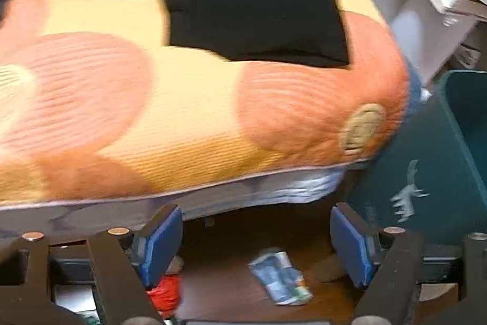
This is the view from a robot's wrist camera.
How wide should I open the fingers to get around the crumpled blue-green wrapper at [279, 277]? roughly 7.2 cm
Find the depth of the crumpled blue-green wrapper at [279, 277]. Close to 68.9 cm.
